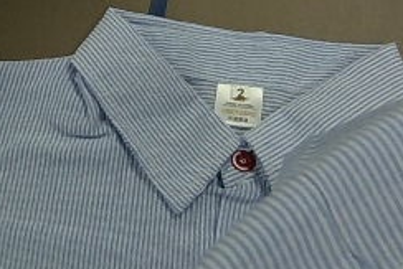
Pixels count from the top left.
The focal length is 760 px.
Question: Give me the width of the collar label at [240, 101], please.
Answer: Approximately 2.6 cm

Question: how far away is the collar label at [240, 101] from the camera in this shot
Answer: Approximately 42.5 cm

